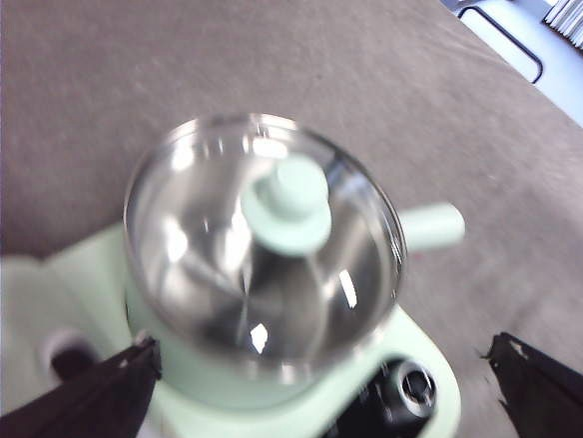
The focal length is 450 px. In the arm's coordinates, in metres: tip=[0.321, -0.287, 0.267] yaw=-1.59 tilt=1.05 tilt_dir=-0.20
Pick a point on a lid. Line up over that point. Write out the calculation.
Lid: pixel (266, 234)
Where the gripper would land: below the picture
Error right in the picture ≈ -0.013 m
Error up in the picture ≈ 0.090 m
Picture right, in the arm's axes = (cos(yaw), sin(yaw)) = (cos(-1.59), sin(-1.59)) = (-0.019, -1.000)
Picture up, in the arm's axes = (-sin(yaw), cos(yaw)) = (1.000, -0.019)
Move = error right × picture right + error up × picture up = -0.013 × (-0.019, -1.000) + 0.090 × (1.000, -0.019) = (0.090, 0.011) m
Goal = tip + move = (0.321, -0.287) + (0.090, 0.011) = (0.411, -0.276) m
Length of the move = √(0.090² + 0.011²) = 0.091 m
Already lined up (within 0.02 m)? 0.091 ≥ 0.02, so no
